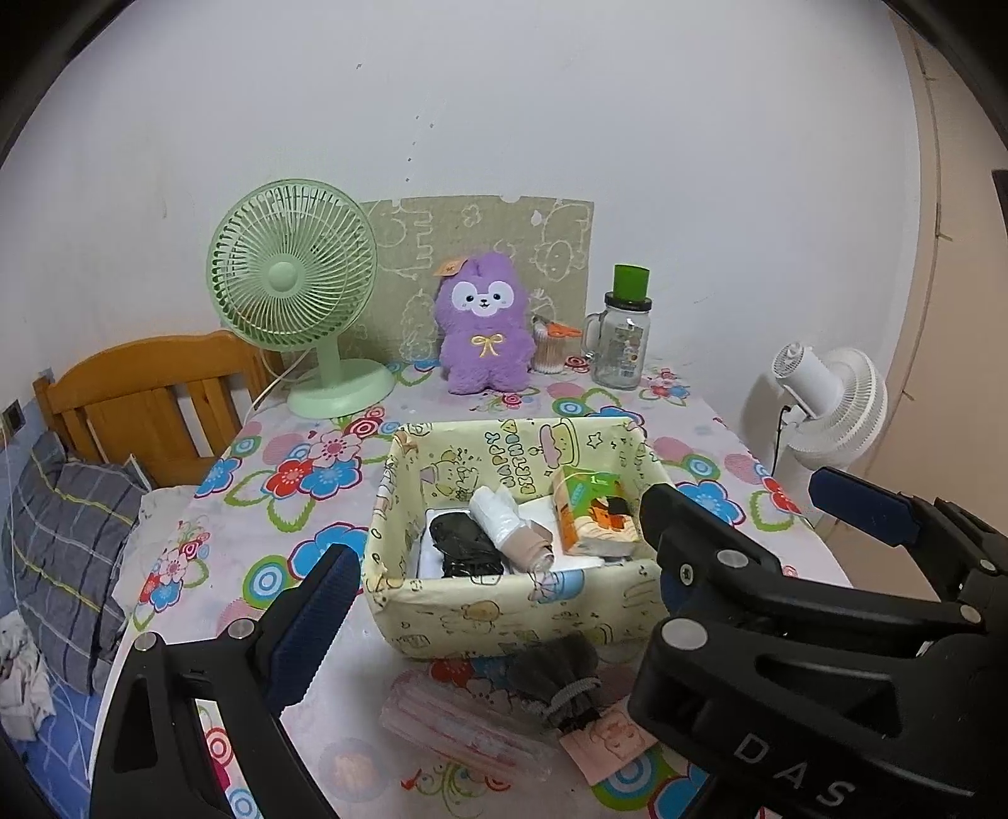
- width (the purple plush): 126 mm
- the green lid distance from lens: 496 mm
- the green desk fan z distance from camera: 341 mm
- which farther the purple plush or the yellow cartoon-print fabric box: the purple plush
